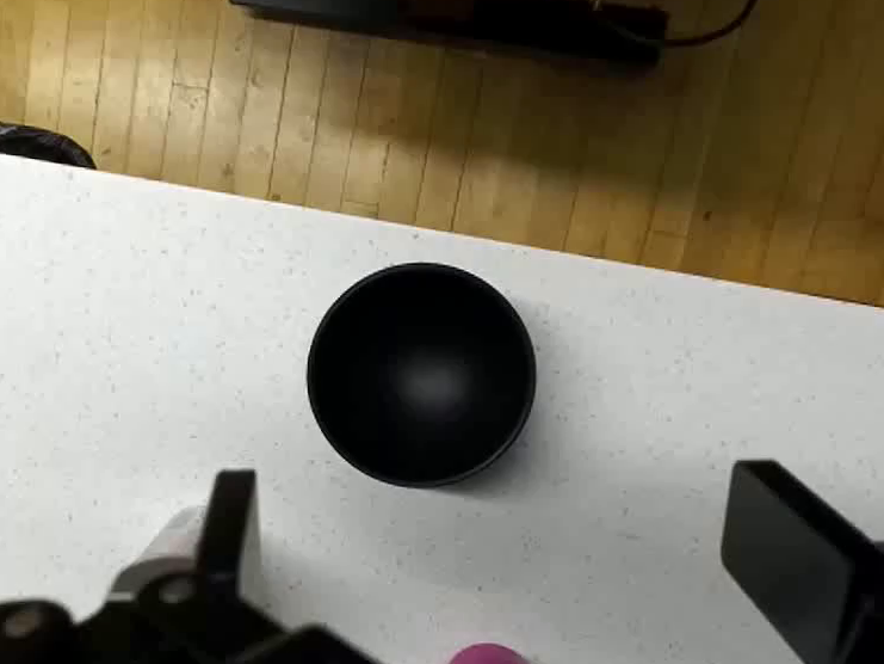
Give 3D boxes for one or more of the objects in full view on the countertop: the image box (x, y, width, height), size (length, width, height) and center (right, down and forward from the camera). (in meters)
black bowl: [307, 263, 229, 224], [0.121, 0.119, 0.049], [-0.013, 0.023, 0.507] m

